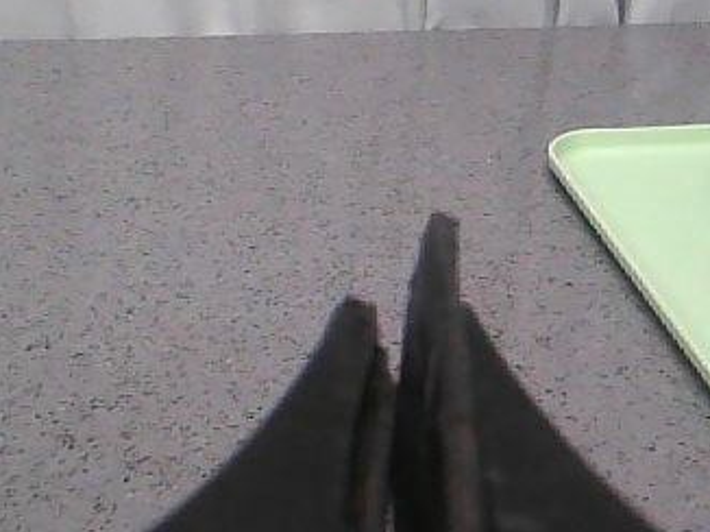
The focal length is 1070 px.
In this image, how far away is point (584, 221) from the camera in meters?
0.555

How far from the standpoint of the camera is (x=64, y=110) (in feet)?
2.170

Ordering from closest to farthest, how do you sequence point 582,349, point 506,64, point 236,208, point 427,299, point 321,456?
point 321,456
point 427,299
point 582,349
point 236,208
point 506,64

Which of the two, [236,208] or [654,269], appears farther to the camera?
[236,208]

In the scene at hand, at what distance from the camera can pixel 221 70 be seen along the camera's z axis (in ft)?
2.383

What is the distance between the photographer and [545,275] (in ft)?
1.668

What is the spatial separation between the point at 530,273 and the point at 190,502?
441 millimetres

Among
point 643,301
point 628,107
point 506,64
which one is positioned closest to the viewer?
point 643,301

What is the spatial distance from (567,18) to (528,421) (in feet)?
2.577

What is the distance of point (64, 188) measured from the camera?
1.890 feet

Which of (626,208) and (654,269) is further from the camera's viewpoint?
(626,208)

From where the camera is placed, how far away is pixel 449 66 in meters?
0.747

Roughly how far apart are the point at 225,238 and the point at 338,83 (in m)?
0.216

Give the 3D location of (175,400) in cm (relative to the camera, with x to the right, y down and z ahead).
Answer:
(-6.9, 5.1, 42.8)

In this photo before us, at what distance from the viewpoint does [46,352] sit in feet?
1.489

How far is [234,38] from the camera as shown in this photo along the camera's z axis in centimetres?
78.3

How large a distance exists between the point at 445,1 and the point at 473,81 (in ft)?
0.369

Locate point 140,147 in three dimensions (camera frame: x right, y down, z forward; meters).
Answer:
(-0.123, -0.069, 0.619)

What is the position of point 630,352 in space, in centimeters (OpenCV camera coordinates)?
(11.8, 3.7, 45.9)

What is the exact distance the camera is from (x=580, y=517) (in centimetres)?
7.8

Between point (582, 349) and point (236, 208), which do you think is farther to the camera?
point (236, 208)

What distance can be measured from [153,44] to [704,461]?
51.3 centimetres
